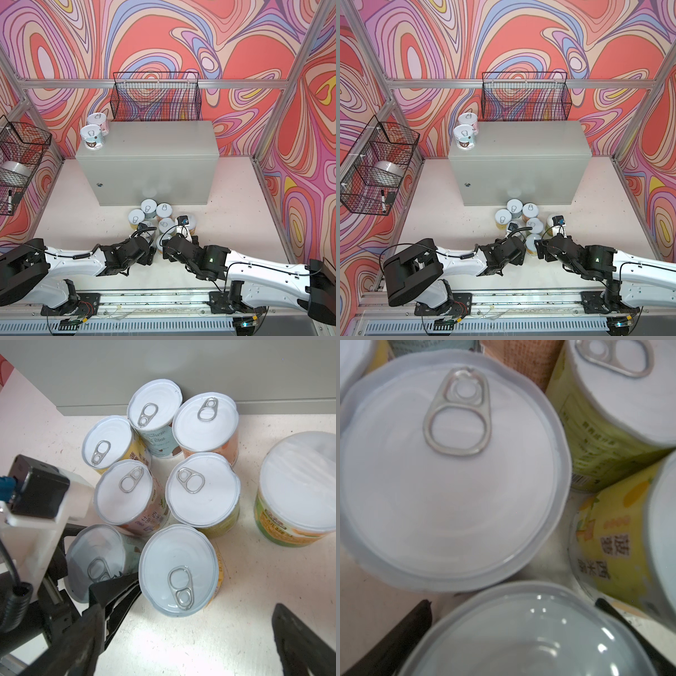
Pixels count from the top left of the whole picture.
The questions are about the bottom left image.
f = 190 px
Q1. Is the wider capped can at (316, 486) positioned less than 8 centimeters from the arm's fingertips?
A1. no

